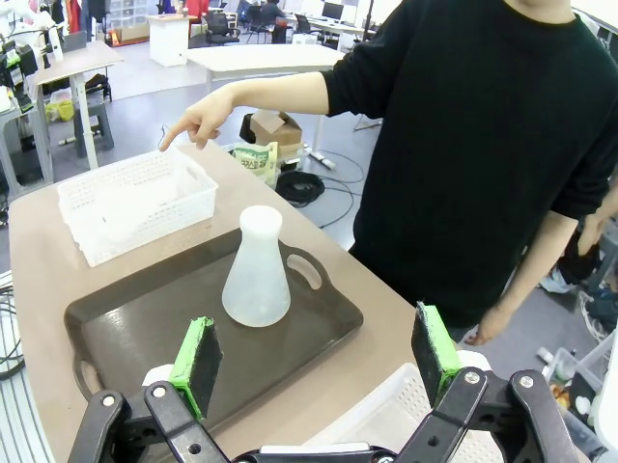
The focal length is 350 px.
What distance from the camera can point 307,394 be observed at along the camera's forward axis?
436 millimetres

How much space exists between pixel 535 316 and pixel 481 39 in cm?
203.9

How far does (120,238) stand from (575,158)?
72.3 cm

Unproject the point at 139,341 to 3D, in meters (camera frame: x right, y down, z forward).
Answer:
(-0.246, 0.148, 0.449)

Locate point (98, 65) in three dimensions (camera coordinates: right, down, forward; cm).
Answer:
(-124.7, -103.5, 161.1)

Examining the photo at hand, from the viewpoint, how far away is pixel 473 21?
373mm

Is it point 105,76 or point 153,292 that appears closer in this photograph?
point 153,292

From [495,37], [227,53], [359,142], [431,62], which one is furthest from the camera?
[359,142]

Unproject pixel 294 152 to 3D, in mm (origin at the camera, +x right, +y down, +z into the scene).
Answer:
(-115, -628, 2464)

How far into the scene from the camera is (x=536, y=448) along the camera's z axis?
6.0cm

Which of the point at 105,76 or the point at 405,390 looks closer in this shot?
the point at 405,390

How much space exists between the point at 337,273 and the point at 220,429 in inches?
13.26

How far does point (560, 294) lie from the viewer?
79.64 inches

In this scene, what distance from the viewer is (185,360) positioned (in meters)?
0.104

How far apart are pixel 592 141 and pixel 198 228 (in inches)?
27.03

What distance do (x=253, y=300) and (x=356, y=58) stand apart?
0.434 meters

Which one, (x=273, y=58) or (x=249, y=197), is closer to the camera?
(x=249, y=197)

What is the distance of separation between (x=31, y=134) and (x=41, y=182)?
0.586 meters

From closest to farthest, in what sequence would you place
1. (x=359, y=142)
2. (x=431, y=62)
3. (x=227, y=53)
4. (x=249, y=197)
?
1. (x=431, y=62)
2. (x=249, y=197)
3. (x=227, y=53)
4. (x=359, y=142)

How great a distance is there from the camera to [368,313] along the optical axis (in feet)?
1.830

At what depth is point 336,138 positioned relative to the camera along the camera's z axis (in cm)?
324.0

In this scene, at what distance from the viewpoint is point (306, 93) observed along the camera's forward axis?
0.572 m

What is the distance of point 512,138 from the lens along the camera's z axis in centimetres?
39.9
